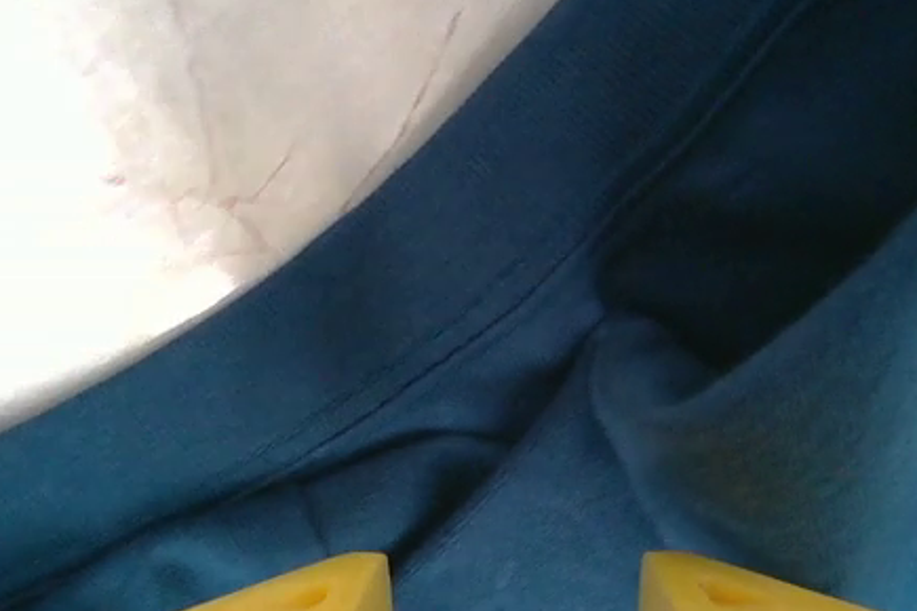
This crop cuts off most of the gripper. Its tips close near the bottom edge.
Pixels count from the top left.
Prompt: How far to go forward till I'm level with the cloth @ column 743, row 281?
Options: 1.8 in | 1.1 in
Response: 1.1 in

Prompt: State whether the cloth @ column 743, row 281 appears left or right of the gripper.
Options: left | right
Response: right

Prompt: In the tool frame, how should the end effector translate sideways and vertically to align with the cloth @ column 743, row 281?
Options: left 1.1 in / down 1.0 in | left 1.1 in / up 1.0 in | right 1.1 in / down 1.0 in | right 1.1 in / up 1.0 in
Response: right 1.1 in / up 1.0 in

